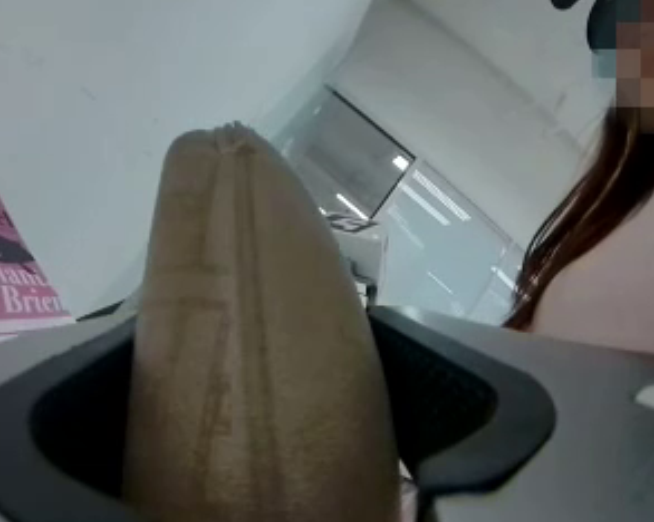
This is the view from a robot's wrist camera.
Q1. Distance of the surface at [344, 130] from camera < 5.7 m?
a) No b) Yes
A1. b)

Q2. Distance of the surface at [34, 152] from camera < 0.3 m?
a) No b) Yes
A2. a)

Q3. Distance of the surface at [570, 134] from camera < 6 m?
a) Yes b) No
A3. a)

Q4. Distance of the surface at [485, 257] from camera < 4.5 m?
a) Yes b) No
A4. a)

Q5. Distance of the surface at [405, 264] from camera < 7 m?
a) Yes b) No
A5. a)

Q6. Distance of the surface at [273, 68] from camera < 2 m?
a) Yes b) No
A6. a)

